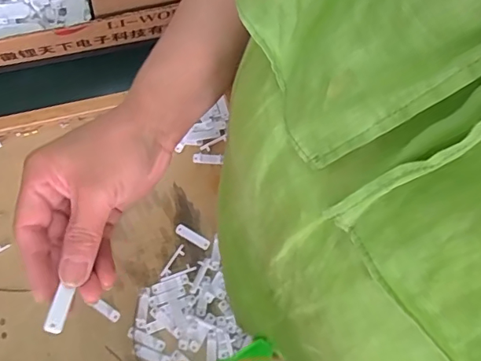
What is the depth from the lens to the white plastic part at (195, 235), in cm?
48.9
